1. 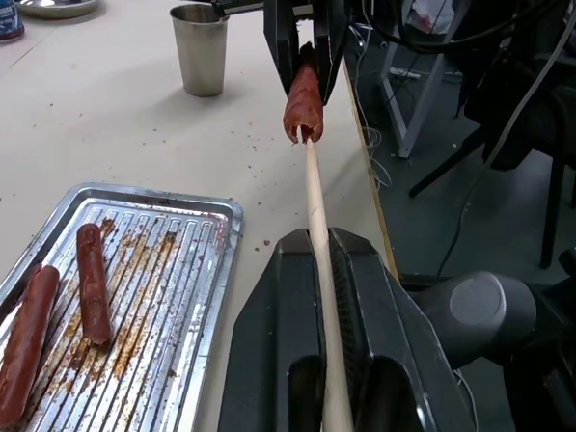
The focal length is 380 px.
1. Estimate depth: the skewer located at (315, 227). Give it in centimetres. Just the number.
10.0
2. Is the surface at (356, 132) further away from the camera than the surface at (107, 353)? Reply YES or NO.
YES
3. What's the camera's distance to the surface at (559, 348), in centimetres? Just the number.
32.3
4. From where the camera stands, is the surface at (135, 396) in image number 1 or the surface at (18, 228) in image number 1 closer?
surface at (135, 396) in image number 1
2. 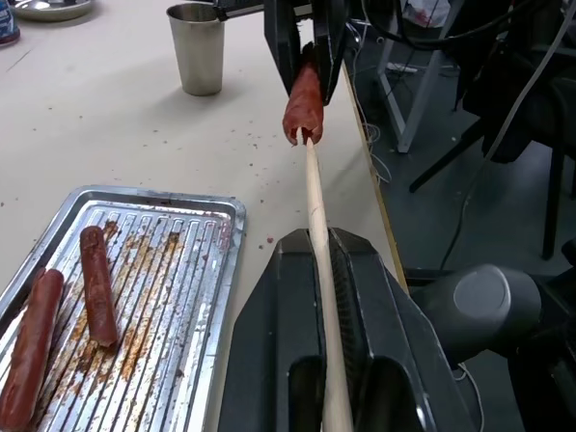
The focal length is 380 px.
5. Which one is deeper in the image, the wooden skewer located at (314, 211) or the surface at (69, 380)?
surface at (69, 380)
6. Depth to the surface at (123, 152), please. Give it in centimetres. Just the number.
34.6
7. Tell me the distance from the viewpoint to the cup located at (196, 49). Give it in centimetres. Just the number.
40.8
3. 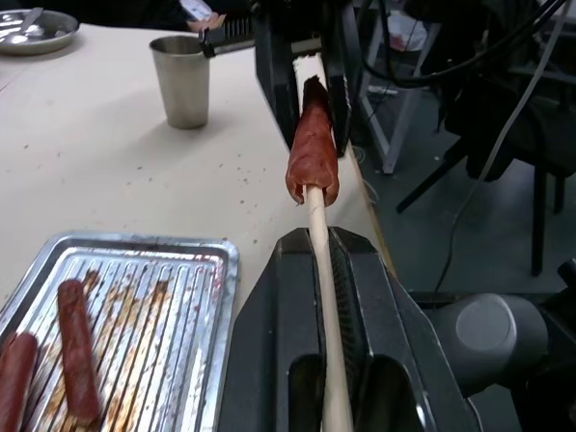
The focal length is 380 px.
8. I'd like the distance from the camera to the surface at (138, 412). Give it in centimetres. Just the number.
19.6
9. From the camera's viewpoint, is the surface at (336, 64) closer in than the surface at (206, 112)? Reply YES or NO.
YES
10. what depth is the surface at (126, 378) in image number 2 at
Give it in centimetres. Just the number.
20.7
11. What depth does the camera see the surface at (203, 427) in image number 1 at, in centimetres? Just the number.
19.2
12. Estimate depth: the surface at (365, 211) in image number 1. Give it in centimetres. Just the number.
33.1
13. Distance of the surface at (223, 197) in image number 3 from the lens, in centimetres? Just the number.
33.8
